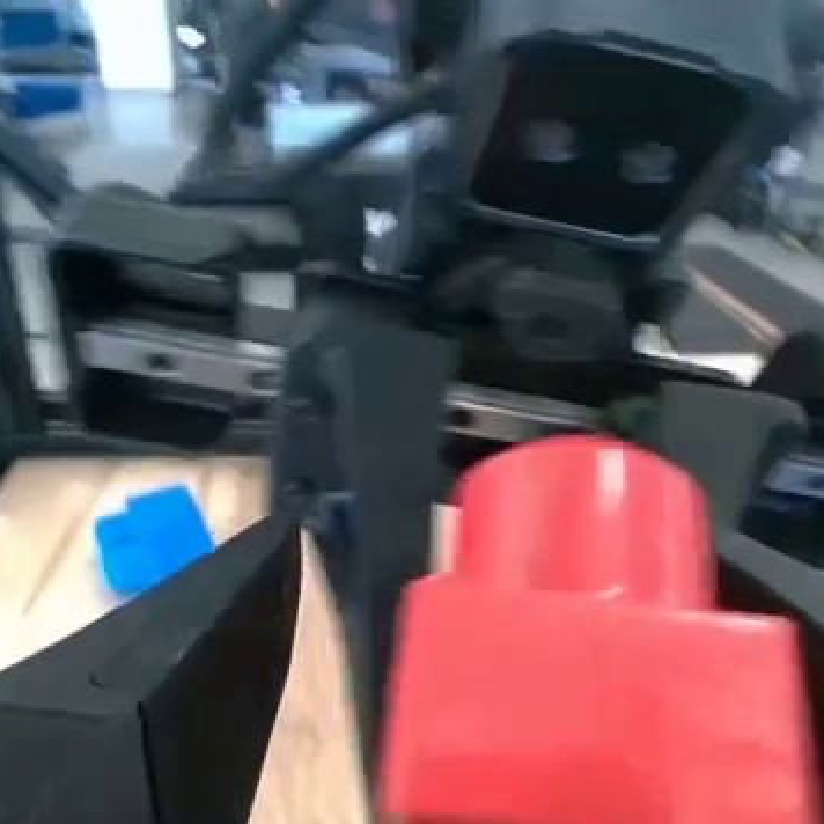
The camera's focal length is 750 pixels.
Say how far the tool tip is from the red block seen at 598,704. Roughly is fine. 5 cm
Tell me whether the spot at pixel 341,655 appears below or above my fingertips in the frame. below
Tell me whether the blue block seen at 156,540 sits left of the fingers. yes
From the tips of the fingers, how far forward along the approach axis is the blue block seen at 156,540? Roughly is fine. 27 cm
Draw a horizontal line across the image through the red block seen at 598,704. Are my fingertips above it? yes
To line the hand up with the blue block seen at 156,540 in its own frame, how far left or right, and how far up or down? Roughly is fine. 16 cm to the left, then 16 cm down
